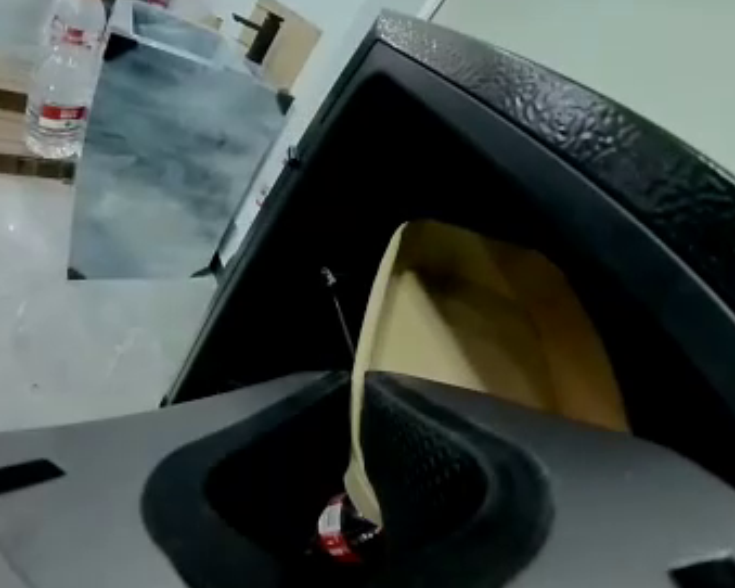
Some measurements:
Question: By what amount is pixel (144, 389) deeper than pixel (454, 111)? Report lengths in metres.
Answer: 0.795 m

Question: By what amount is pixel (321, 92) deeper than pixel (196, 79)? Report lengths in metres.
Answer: 0.215 m

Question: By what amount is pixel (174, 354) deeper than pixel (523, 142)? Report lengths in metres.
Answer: 0.936 m

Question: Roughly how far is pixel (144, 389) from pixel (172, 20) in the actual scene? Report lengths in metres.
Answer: 1.214 m

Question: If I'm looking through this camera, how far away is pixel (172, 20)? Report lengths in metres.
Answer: 0.755 m

